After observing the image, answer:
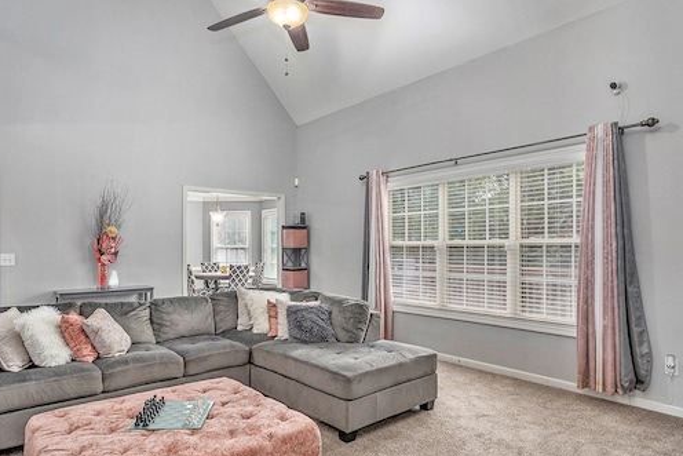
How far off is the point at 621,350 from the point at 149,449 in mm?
3526

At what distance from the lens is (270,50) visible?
635 centimetres

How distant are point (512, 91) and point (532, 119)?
0.37 meters

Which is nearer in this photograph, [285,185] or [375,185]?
[375,185]

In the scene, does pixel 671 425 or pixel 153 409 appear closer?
pixel 153 409

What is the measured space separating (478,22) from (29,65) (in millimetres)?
4761

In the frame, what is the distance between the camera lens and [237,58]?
6541 millimetres

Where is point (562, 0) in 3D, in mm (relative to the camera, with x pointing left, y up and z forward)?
(-1870, 1932, 4085)

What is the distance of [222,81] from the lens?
639 centimetres

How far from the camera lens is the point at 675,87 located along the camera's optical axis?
3617mm

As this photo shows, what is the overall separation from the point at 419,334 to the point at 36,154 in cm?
483

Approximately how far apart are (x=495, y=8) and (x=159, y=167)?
4.23 m

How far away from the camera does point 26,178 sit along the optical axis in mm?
4731

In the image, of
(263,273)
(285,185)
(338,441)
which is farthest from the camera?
(263,273)

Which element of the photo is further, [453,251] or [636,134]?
[453,251]

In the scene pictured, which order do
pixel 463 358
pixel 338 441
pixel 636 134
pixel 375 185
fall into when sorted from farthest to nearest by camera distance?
1. pixel 375 185
2. pixel 463 358
3. pixel 636 134
4. pixel 338 441

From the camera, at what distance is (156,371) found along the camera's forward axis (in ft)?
10.4

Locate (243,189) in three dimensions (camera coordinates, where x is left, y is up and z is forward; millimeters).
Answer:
(1473, 566, 6598)

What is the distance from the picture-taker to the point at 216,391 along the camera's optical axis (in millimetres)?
2563

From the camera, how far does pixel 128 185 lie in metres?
5.46

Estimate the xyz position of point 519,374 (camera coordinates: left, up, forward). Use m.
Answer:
(-1.71, -1.42, 4.42)

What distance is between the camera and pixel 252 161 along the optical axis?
6744 mm

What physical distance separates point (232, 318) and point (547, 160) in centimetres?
331
